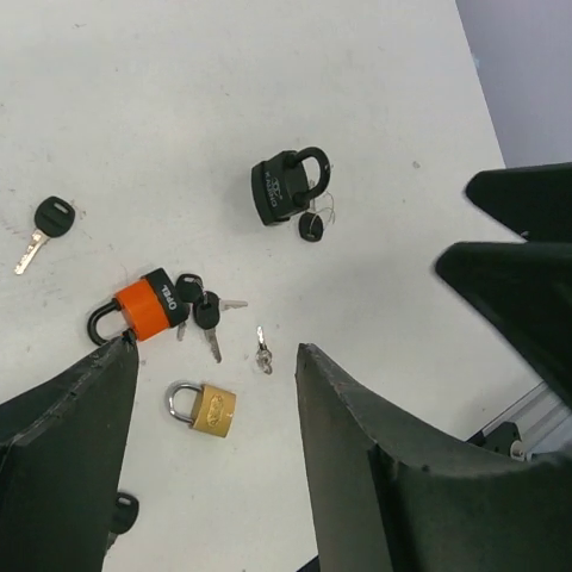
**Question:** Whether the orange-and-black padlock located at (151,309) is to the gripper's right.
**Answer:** no

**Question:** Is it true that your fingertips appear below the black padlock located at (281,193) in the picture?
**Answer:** yes

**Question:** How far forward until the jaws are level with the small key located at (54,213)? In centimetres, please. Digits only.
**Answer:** 20

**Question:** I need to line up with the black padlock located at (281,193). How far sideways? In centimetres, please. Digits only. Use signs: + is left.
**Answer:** -4

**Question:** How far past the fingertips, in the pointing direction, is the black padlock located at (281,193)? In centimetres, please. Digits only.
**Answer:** 26

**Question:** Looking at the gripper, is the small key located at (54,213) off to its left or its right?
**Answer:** left

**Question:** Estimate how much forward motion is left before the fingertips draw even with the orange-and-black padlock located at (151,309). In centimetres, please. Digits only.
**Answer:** 15

